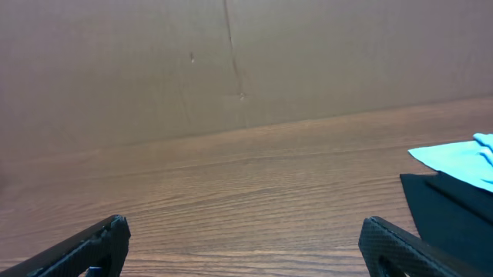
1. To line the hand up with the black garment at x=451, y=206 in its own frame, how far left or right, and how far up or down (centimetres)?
right 24.9 centimetres, down 12.9 centimetres
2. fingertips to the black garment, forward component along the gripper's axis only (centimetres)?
16.8 centimetres
